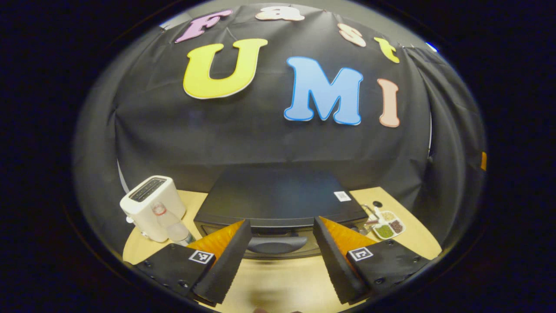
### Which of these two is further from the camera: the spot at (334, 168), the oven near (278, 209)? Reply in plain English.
The spot at (334, 168) sits farther back.

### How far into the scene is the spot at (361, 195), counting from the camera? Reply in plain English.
Depth: 0.582 meters.

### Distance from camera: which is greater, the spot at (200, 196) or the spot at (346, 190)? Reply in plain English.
The more distant is the spot at (200, 196).

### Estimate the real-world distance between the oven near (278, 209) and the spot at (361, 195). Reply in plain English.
Best guess: 0.533 meters.

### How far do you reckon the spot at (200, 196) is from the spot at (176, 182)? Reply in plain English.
0.155 meters

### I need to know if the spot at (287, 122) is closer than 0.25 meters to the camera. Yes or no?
No

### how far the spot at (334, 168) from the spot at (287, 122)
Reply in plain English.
About 0.309 meters apart.

